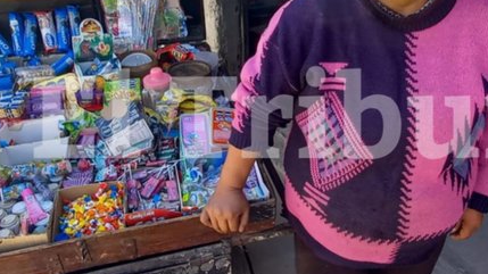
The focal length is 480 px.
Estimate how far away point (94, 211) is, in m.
1.519
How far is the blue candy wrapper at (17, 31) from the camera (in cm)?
272.9
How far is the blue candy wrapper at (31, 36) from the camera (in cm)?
274.0
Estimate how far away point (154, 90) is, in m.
2.076
